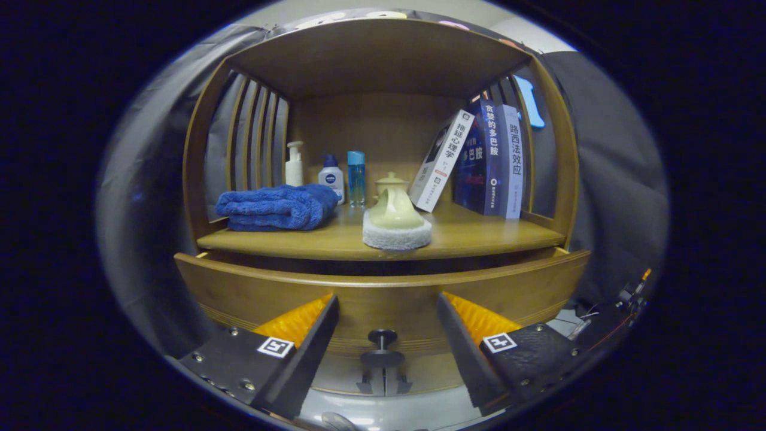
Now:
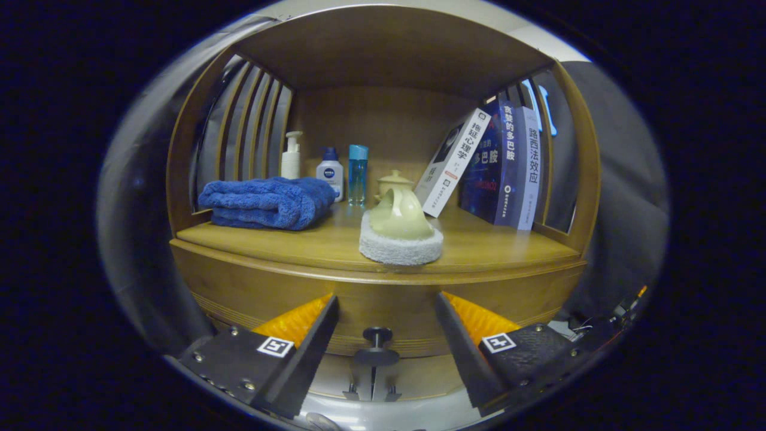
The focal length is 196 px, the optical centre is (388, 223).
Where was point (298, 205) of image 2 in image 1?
[308, 208]
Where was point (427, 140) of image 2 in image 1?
[419, 142]
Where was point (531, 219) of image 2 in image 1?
[518, 208]
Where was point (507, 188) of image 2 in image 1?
[493, 181]
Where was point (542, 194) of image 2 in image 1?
[526, 184]
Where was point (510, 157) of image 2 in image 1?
[493, 152]
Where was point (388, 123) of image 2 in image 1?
[381, 128]
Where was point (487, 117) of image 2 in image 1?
[471, 117]
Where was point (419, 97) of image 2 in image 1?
[408, 101]
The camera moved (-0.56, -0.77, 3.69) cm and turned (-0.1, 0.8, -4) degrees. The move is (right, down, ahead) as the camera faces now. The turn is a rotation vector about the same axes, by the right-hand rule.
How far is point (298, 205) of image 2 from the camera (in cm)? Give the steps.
Same point in image 1: (308, 208)
Lens distortion: too large to triangulate
Estimated depth ≈ 19.5 cm
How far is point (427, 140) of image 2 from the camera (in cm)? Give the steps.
Same point in image 1: (419, 142)
Lens distortion: too large to triangulate
Estimated depth ≈ 43.9 cm
